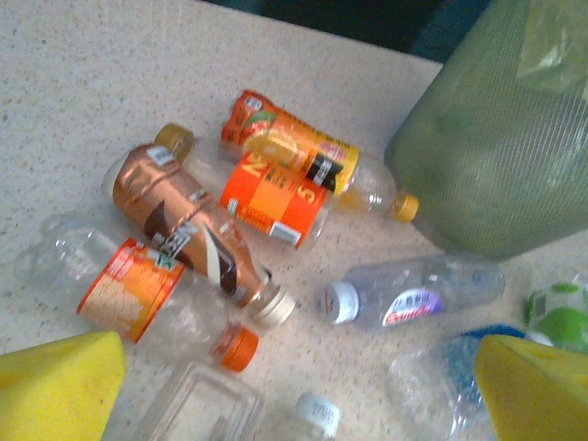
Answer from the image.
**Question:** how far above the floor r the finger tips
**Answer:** Roughly 0.188 metres.

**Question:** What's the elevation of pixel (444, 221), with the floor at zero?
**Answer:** Roughly 0.040 metres.

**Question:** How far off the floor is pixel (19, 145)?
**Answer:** Roughly 0.000 metres.

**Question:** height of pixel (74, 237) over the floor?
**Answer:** Roughly 0.060 metres.

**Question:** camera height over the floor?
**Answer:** Roughly 0.278 metres.

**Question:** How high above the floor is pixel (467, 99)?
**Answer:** Roughly 0.136 metres.

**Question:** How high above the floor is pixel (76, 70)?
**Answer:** Roughly 0.000 metres.

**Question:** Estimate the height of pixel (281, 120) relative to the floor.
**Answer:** Roughly 0.062 metres.

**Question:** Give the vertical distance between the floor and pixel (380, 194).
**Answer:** Roughly 0.044 metres.

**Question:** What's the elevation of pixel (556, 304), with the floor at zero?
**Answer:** Roughly 0.041 metres.

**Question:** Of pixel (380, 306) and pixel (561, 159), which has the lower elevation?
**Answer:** Pixel (380, 306).

